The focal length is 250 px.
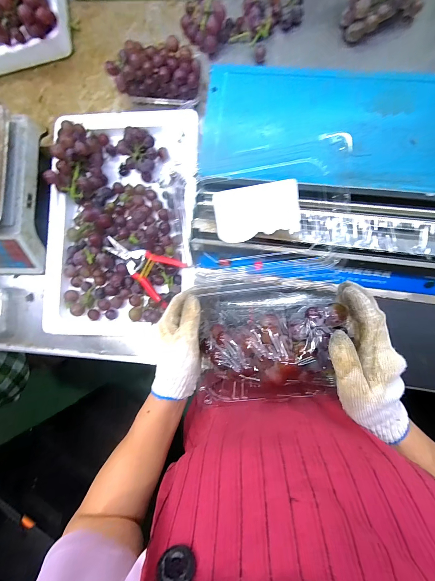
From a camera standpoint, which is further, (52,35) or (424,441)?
(52,35)

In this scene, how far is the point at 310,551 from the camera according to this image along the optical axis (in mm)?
160

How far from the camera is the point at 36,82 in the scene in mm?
605

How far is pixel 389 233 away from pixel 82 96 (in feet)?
2.33

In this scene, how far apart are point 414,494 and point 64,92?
89.2 cm

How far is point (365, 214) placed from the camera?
342 millimetres

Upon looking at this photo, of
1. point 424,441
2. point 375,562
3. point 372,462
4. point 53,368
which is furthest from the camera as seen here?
point 53,368

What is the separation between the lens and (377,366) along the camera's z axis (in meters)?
0.24

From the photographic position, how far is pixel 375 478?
0.656 feet

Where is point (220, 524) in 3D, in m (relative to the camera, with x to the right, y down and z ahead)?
(0.002, 0.163, 0.176)

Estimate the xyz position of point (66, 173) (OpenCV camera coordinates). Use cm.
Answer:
(-29.5, -22.9, 49.4)

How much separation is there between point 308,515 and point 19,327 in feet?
2.13

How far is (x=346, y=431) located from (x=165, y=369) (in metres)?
0.21

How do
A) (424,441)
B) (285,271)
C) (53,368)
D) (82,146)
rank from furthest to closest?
(53,368) > (82,146) > (285,271) > (424,441)

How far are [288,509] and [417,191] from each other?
38.3 cm

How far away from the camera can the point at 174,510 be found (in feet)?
0.65

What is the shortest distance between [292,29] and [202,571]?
0.88 meters

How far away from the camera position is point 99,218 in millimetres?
493

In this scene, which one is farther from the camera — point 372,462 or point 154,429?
point 154,429

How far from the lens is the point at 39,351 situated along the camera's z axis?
556 millimetres

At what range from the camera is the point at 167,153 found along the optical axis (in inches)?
20.45

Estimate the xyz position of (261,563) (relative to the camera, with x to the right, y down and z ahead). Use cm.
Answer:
(2.7, 16.8, 15.6)

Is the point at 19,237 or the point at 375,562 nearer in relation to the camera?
the point at 375,562
